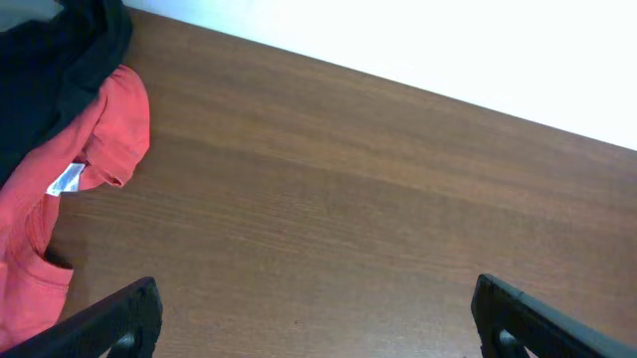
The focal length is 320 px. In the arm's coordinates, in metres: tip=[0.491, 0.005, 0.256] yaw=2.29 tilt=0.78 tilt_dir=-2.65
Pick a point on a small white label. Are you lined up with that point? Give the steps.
Small white label: pixel (67, 182)
Spot straight below the gripper: (262, 280)
Gap right in the image: about -0.197 m
Gap up in the image: about 0.090 m
Image right, in the arm's axes = (cos(yaw), sin(yaw)) = (cos(2.29), sin(2.29)) = (-0.659, 0.752)
Image up, in the arm's axes = (-sin(yaw), cos(yaw)) = (-0.752, -0.659)
Move = gap right * image right + gap up * image up = -0.197 * (-0.659, 0.752) + 0.090 * (-0.752, -0.659) = (0.062, -0.207) m
Target = tip + move = (0.491, 0.005) + (0.062, -0.207) = (0.553, -0.202) m
Distance to move = sqrt(0.062^2 + (-0.207)^2) = 0.216 m
Lined up (within 0.02 m)? 0.216 >= 0.02, so no
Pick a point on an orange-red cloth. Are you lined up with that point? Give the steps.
Orange-red cloth: pixel (105, 139)
Spot straight below the gripper: (262, 280)
Gap right in the image: about -0.162 m
Gap up in the image: about 0.130 m
Image right, in the arm's axes = (cos(yaw), sin(yaw)) = (cos(2.29), sin(2.29)) = (-0.659, 0.752)
Image up, in the arm's axes = (-sin(yaw), cos(yaw)) = (-0.752, -0.659)
Move = gap right * image right + gap up * image up = -0.162 * (-0.659, 0.752) + 0.130 * (-0.752, -0.659) = (0.009, -0.207) m
Target = tip + move = (0.491, 0.005) + (0.009, -0.207) = (0.500, -0.202) m
Distance to move = sqrt(0.009^2 + (-0.207)^2) = 0.207 m
Lined up (within 0.02 m)? 0.207 >= 0.02, so no
